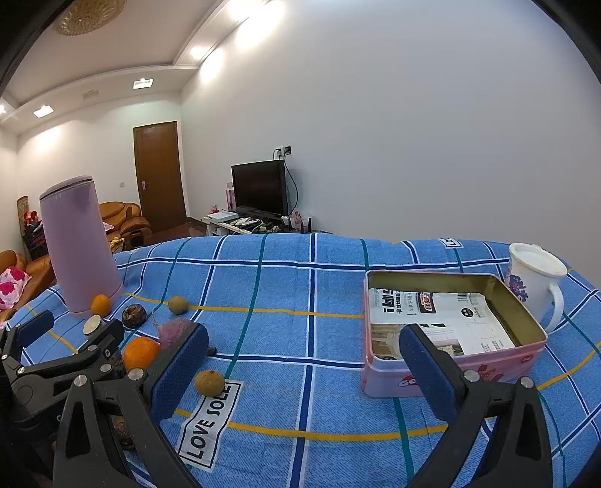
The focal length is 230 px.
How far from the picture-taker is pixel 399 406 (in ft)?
0.49

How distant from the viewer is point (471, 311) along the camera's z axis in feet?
0.81

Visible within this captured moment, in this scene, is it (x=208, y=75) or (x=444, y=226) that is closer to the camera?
(x=444, y=226)

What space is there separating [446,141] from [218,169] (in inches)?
101.88

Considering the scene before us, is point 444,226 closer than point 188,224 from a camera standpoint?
Yes

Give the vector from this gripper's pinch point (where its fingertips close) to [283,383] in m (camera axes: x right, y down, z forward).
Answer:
(-0.019, 0.073, 0.053)

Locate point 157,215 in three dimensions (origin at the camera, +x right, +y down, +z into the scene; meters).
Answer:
(-2.716, -0.814, 3.633)

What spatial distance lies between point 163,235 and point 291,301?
401.2cm

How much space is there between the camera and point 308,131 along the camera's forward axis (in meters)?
1.50

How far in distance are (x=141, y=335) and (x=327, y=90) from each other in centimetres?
165.5

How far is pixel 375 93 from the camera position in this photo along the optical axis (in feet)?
3.45

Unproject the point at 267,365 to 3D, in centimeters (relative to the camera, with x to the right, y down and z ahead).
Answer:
(-3.5, 10.3, 20.3)

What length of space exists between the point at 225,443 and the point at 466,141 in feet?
4.30

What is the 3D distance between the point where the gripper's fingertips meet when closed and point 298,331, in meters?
0.13

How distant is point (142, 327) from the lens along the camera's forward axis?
0.810 feet

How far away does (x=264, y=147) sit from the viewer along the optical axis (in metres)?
1.90

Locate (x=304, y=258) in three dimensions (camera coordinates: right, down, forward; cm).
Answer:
(0.2, 0.0, 33.5)

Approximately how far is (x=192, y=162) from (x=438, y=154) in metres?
3.62

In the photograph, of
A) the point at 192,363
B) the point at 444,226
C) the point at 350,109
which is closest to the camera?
the point at 192,363

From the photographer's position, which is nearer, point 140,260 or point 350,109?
point 140,260

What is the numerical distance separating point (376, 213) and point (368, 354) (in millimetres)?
1298

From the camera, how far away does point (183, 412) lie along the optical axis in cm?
14.6

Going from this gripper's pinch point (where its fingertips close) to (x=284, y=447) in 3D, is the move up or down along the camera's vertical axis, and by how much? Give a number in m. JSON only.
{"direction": "down", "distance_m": 0.098}

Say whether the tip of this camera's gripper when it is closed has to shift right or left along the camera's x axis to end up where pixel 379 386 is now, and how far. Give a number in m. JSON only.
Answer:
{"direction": "right", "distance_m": 0.060}

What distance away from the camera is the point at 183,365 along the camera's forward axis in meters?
0.08

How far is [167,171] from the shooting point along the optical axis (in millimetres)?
3548

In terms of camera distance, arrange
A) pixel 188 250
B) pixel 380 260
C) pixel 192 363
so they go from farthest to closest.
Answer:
pixel 188 250 > pixel 380 260 > pixel 192 363
